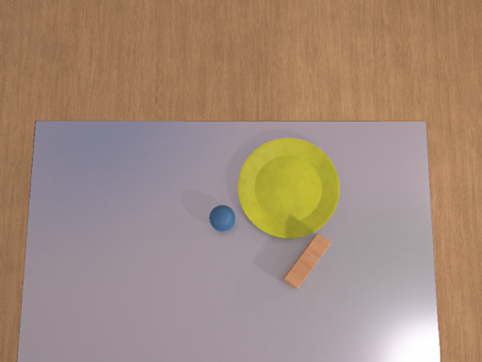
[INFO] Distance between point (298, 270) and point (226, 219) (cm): 12.9
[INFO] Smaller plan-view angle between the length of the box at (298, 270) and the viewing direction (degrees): 40
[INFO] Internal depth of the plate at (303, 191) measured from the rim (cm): 1.1
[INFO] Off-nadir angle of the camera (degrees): 11
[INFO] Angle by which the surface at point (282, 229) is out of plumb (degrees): 67
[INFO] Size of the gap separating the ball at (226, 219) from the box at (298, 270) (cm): 10.7
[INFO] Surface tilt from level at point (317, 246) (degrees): 0
